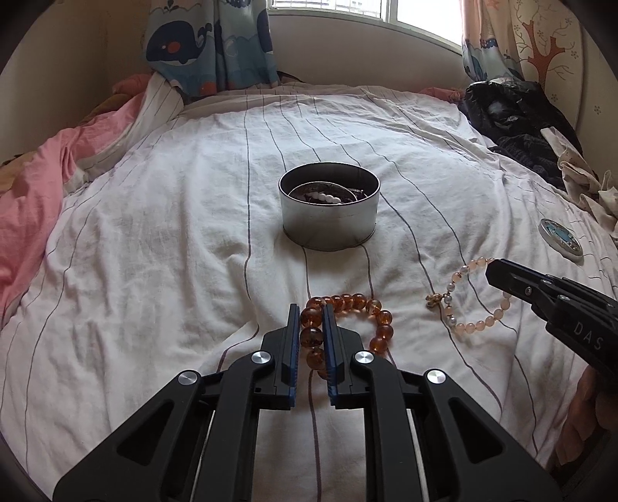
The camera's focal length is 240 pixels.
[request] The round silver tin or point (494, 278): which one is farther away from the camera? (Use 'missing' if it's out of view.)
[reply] the round silver tin
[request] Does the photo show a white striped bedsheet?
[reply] yes
